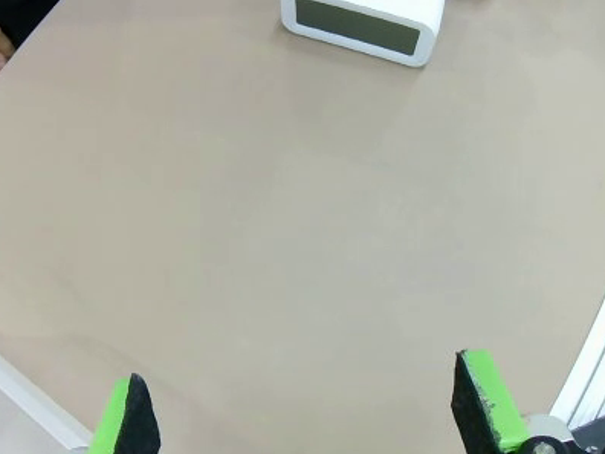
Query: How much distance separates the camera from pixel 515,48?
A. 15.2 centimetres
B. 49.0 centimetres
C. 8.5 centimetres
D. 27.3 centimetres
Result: B
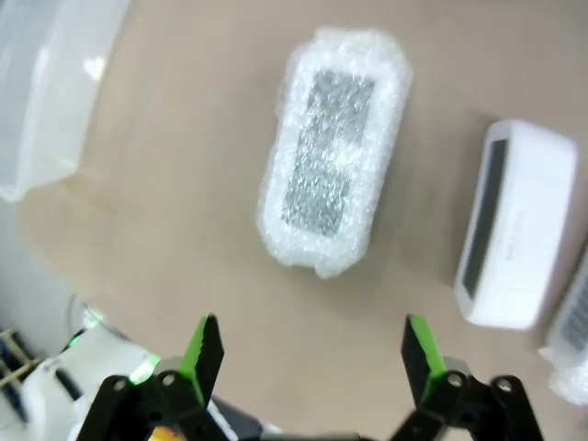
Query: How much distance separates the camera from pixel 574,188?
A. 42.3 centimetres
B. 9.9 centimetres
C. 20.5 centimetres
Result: C
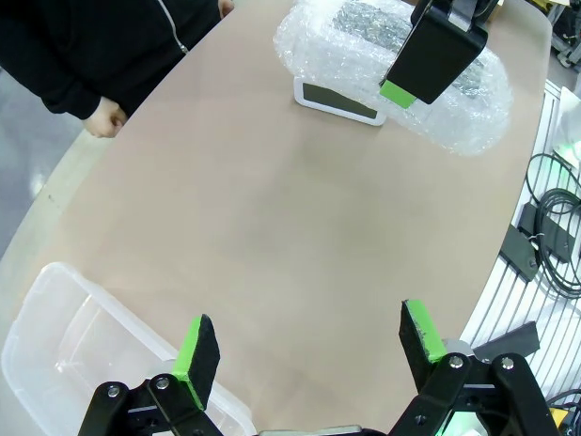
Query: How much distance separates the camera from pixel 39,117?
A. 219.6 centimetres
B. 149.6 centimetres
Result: B
